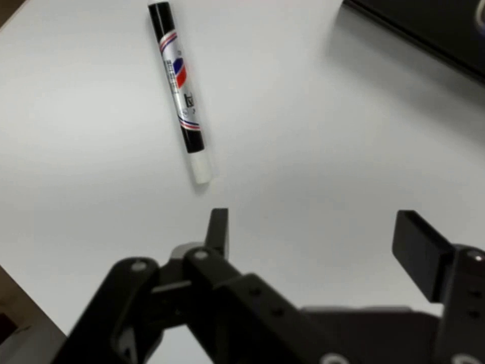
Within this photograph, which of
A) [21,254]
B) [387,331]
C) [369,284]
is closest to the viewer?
[387,331]

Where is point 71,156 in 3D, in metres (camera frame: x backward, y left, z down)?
(-0.346, 0.158, -0.024)

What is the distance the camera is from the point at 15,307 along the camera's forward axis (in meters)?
1.389

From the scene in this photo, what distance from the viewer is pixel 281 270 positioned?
1.135 feet

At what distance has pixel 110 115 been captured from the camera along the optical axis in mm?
325

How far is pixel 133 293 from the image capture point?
0.099 meters

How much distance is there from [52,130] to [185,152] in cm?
12.6

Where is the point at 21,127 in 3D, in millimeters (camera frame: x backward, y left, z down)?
(-345, 205, -50)

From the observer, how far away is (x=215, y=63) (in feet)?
0.963

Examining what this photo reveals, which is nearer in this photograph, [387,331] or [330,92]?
[387,331]

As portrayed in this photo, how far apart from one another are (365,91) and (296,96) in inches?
2.04

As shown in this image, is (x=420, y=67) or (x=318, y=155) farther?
(x=318, y=155)

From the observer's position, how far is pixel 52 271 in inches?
15.71

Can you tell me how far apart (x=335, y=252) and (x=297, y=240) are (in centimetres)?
3.5

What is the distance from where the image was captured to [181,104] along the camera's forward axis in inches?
11.63

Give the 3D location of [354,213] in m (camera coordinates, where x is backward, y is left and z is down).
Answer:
(-0.313, -0.095, 0.027)

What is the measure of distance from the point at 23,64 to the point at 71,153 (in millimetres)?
84

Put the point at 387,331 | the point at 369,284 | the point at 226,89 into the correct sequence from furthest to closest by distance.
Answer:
1. the point at 369,284
2. the point at 226,89
3. the point at 387,331

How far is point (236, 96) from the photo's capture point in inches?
11.78

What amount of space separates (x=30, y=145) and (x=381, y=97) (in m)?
0.314

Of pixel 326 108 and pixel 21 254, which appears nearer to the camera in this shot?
pixel 326 108

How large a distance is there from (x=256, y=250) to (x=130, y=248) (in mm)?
127

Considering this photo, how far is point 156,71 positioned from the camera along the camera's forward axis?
11.99 inches
